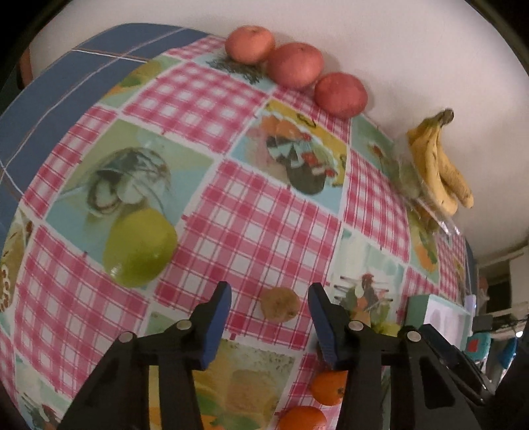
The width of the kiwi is 2.7 cm.
